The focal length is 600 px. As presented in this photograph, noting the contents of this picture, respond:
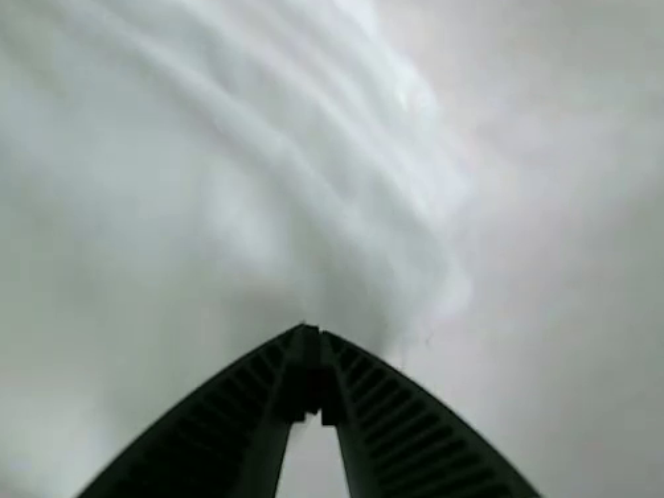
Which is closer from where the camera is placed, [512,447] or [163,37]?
[163,37]

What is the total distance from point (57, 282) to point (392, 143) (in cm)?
10.3

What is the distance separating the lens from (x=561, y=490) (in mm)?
216

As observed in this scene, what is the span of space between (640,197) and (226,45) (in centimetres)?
11.5

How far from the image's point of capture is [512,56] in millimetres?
144

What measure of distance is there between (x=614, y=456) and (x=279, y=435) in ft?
0.498

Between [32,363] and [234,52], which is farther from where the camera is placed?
[32,363]

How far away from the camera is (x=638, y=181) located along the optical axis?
6.24 inches

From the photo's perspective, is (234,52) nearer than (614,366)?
Yes

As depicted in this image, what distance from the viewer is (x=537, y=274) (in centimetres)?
17.2

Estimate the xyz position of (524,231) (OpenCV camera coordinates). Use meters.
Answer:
(0.054, -0.005, 0.166)

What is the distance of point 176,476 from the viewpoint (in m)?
0.088

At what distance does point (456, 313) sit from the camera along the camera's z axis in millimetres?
178

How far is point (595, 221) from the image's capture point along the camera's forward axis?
164 mm

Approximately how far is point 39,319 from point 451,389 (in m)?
0.129

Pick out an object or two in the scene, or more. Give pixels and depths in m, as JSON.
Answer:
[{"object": "white shirt", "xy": [192, 142], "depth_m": 0.150}]

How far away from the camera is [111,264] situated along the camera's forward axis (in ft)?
0.553

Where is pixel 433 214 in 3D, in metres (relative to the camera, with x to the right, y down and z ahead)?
(0.027, -0.009, 0.159)
